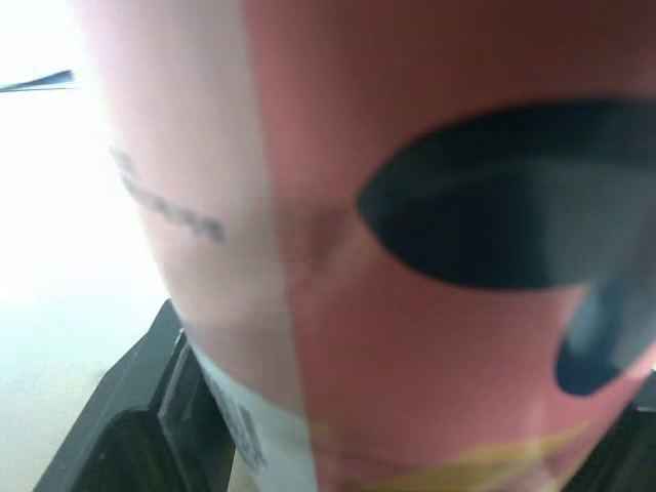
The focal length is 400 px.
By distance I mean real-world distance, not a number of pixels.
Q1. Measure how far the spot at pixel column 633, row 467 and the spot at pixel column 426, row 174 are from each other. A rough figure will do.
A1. 6 cm

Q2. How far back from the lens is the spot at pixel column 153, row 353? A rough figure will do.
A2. 6 cm

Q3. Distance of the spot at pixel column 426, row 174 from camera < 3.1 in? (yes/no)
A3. yes

